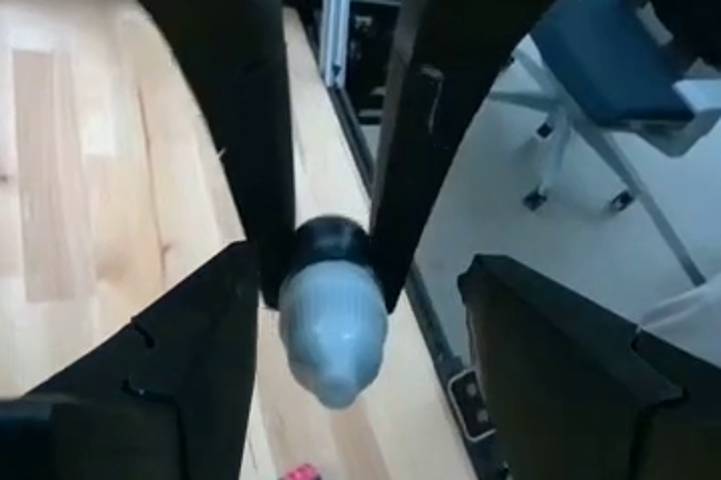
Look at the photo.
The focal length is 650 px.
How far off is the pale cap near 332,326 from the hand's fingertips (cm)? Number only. 1.5
